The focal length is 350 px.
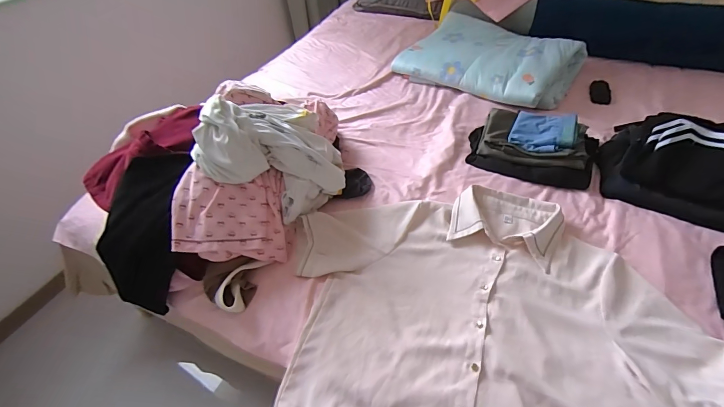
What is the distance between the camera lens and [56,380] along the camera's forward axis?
1.115 m

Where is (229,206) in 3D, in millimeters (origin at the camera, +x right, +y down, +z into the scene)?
(-254, 5, 679)

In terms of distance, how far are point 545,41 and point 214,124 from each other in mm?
1020

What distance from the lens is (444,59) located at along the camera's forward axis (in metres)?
1.152

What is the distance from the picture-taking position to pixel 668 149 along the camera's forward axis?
29.21 inches

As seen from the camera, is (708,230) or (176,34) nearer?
(708,230)

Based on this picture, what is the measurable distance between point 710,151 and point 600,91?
44.2 centimetres

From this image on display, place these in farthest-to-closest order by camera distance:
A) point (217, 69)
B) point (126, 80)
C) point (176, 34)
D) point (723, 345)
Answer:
point (217, 69)
point (176, 34)
point (126, 80)
point (723, 345)

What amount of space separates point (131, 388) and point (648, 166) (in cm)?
181.5

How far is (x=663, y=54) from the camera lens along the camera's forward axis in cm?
116.2

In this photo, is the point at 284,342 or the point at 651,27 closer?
the point at 284,342

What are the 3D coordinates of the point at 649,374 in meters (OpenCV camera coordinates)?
(0.432, 0.256, 0.529)

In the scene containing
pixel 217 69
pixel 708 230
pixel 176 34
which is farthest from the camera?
pixel 217 69

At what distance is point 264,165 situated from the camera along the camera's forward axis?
2.267 feet

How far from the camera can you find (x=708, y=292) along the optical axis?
610 millimetres

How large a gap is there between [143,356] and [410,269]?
48.69 inches

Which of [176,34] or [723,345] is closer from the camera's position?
[723,345]

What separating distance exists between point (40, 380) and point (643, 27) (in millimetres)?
2232

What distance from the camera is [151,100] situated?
155.8 cm

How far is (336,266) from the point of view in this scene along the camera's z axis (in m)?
0.696

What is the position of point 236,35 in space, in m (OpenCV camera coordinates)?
(-0.656, -0.881, 1.844)

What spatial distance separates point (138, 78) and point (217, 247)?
1198 mm

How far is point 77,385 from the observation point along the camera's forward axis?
1.167 meters
